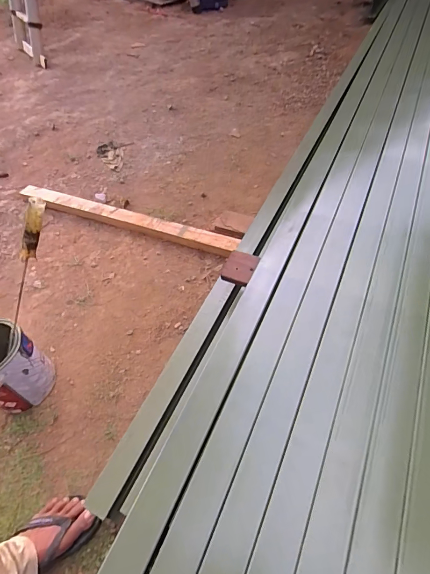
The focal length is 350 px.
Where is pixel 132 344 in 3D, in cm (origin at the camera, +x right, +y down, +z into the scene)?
(-24.0, 16.6, 100.0)

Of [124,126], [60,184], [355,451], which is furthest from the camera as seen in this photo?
[124,126]

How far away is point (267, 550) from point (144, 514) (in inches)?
7.97

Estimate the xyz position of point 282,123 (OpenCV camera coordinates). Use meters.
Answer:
(0.336, -0.819, 1.733)

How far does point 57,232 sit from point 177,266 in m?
0.514

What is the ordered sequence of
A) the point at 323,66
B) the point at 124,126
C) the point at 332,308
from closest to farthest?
the point at 332,308, the point at 124,126, the point at 323,66

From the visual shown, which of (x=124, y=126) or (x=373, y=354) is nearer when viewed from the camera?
(x=373, y=354)

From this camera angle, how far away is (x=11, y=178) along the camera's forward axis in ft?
5.121

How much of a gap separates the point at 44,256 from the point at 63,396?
1.774 ft

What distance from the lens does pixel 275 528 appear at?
513 mm

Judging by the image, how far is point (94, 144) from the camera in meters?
1.668

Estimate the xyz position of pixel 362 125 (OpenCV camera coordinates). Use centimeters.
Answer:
(53.0, -57.7, 123.8)

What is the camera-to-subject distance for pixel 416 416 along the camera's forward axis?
57.7 centimetres

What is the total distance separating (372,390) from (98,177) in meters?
1.348

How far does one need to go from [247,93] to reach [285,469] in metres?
1.969

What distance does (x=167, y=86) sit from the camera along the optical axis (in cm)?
207.7

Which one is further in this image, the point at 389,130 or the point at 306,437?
the point at 389,130

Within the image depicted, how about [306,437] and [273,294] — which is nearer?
[306,437]

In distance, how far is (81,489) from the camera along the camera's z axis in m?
0.772

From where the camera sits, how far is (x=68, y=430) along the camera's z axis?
2.818ft

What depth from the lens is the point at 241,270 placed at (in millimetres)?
840

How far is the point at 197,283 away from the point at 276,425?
59.0cm

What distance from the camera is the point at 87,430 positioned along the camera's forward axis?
85.9cm
